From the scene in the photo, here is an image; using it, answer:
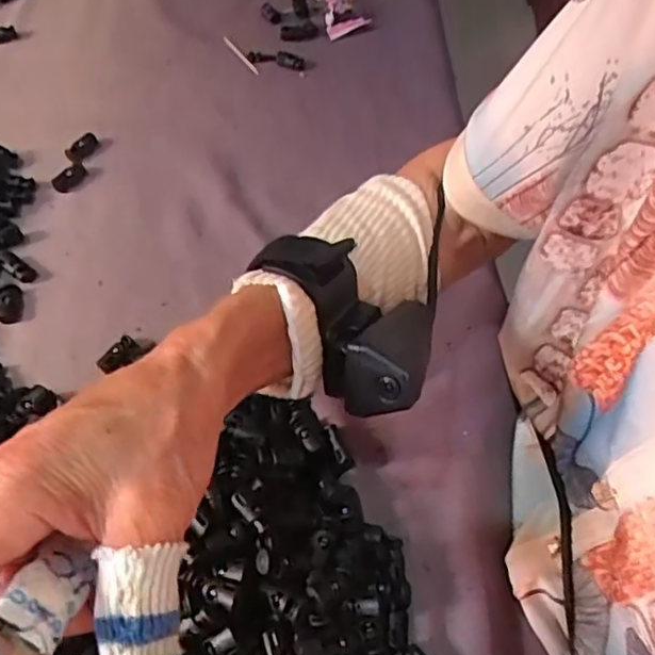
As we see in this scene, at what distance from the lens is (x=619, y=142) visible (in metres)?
0.265

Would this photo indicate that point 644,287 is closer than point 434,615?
Yes

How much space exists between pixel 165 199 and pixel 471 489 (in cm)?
31.4

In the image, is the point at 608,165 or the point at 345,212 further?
the point at 345,212

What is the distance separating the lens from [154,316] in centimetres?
44.3

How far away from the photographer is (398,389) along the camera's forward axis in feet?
0.879

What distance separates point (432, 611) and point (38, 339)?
299 millimetres

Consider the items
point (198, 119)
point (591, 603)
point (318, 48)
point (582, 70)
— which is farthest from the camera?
point (318, 48)

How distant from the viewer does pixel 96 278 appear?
455 millimetres

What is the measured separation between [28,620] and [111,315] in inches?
11.57

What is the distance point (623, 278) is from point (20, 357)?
0.354 metres

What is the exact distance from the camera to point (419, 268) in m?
0.339

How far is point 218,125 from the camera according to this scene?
1.821 ft

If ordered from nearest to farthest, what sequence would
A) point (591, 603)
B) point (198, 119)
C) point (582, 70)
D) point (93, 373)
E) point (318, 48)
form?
point (582, 70) → point (591, 603) → point (93, 373) → point (198, 119) → point (318, 48)

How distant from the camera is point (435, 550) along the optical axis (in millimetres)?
370

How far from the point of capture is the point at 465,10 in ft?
5.835

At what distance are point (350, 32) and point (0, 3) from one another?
1.108 feet

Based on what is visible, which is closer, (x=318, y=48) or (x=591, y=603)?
(x=591, y=603)

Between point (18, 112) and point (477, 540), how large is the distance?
0.487 meters

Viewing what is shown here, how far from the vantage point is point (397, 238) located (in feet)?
1.086

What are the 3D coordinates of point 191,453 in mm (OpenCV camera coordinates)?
(-44, 41, 208)

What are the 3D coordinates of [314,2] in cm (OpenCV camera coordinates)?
(-1.3, -31.6, 64.8)

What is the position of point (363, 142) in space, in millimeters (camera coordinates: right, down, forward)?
(32, -167, 597)
